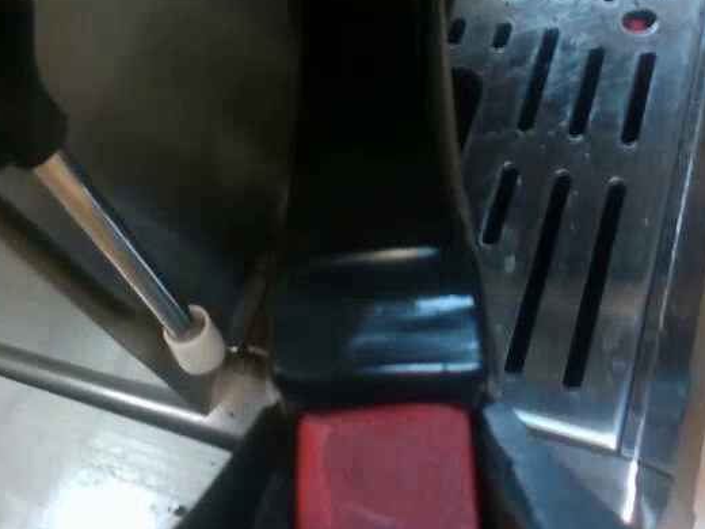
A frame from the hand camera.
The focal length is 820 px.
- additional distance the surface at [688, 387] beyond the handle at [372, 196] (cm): 11.5
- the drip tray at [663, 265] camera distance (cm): 23.0
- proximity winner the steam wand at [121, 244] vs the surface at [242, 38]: steam wand at [121, 244]
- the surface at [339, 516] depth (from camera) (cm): 8.8
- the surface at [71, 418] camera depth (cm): 25.0
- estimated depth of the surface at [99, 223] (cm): 16.7
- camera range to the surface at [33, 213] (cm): 16.2
